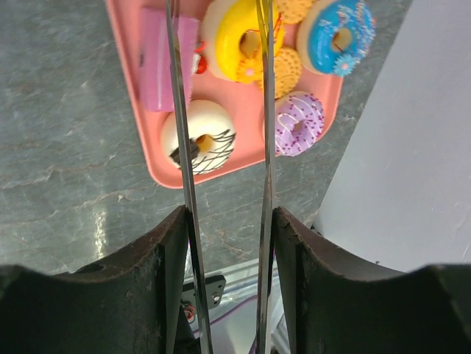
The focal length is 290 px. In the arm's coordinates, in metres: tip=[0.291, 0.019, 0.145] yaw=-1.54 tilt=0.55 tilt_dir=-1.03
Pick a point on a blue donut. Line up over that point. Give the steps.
Blue donut: pixel (352, 15)
Spot straight below the gripper: (156, 117)
Offset right in the picture: about 0.172 m
Offset up in the picture: about 0.071 m
Picture right, in the arm's axes = (cos(yaw), sin(yaw)) = (cos(-1.54), sin(-1.54)) = (0.031, -1.000)
Picture up, in the arm's axes = (-sin(yaw), cos(yaw)) = (1.000, 0.031)
Move = offset right * picture right + offset up * picture up = 0.172 * (0.031, -1.000) + 0.071 * (1.000, 0.031) = (0.076, -0.170) m
Target = tip + move = (0.291, 0.019) + (0.076, -0.170) = (0.367, -0.151) m
Length of the move = sqrt(0.076^2 + (-0.170)^2) = 0.186 m
Lined up already (within 0.02 m)? 0.186 >= 0.02, so no
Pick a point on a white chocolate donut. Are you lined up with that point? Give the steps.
White chocolate donut: pixel (211, 132)
Spot straight below the gripper: (156, 117)
Offset right in the picture: about 0.038 m
Offset up in the picture: about -0.010 m
Picture right, in the arm's axes = (cos(yaw), sin(yaw)) = (cos(-1.54), sin(-1.54)) = (0.031, -1.000)
Picture up, in the arm's axes = (-sin(yaw), cos(yaw)) = (1.000, 0.031)
Move = offset right * picture right + offset up * picture up = 0.038 * (0.031, -1.000) + (-0.010) * (1.000, 0.031) = (-0.009, -0.038) m
Target = tip + move = (0.291, 0.019) + (-0.009, -0.038) = (0.282, -0.019) m
Length of the move = sqrt((-0.009)^2 + (-0.038)^2) = 0.039 m
Lined up (within 0.02 m)? 0.039 >= 0.02, so no
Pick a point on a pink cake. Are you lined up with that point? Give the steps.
Pink cake: pixel (156, 95)
Spot straight below the gripper: (156, 117)
Offset right in the picture: about -0.003 m
Offset up in the picture: about 0.028 m
Picture right, in the arm's axes = (cos(yaw), sin(yaw)) = (cos(-1.54), sin(-1.54)) = (0.031, -1.000)
Picture up, in the arm's axes = (-sin(yaw), cos(yaw)) = (1.000, 0.031)
Move = offset right * picture right + offset up * picture up = -0.003 * (0.031, -1.000) + 0.028 * (1.000, 0.031) = (0.028, 0.004) m
Target = tip + move = (0.291, 0.019) + (0.028, 0.004) = (0.319, 0.023) m
Length of the move = sqrt(0.028^2 + 0.004^2) = 0.028 m
Lined up (within 0.02 m)? 0.028 >= 0.02, so no
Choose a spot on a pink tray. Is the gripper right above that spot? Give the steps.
Pink tray: pixel (228, 94)
Spot straight below the gripper: (156, 117)
Offset right in the picture: about 0.069 m
Offset up in the picture: about 0.009 m
Picture right, in the arm's axes = (cos(yaw), sin(yaw)) = (cos(-1.54), sin(-1.54)) = (0.031, -1.000)
Picture up, in the arm's axes = (-sin(yaw), cos(yaw)) = (1.000, 0.031)
Move = offset right * picture right + offset up * picture up = 0.069 * (0.031, -1.000) + 0.009 * (1.000, 0.031) = (0.011, -0.069) m
Target = tip + move = (0.291, 0.019) + (0.011, -0.069) = (0.302, -0.050) m
Length of the move = sqrt(0.011^2 + (-0.069)^2) = 0.070 m
Lined up (within 0.02 m)? 0.070 >= 0.02, so no
